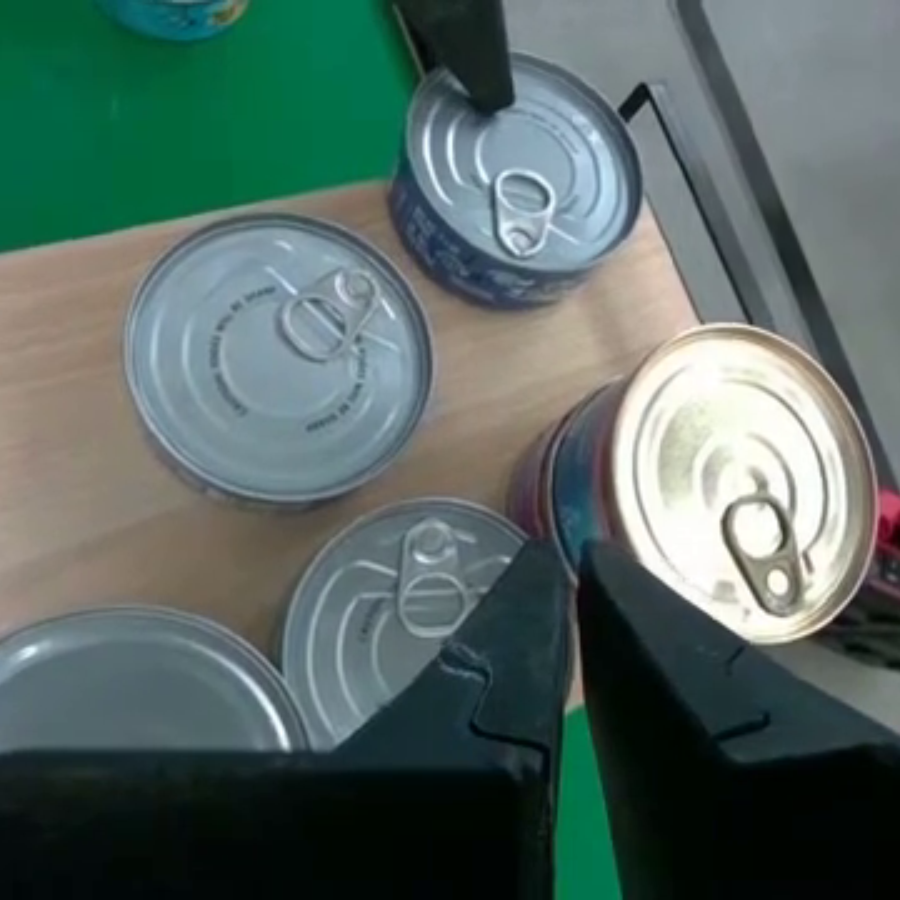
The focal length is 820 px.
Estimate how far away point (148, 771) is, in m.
0.035
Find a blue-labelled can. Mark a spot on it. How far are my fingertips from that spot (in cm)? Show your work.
Where the fingertips would meet: pixel (588, 582), depth ≈ 10.9 cm
Blue-labelled can: pixel (516, 188), depth ≈ 26.9 cm
Ahead = object depth − fingertip depth = 26.9 − 10.9 = 16.0 cm
Right of the fingertips ≈ -0.8 cm
Down from the fingertips ≈ -10.3 cm
Total distance = √(ahead² + right² + down²) = √(16.0² + (-0.8)² + (-10.3)²) = 19.0 cm
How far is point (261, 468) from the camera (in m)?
0.221
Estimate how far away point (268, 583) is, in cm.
24.5
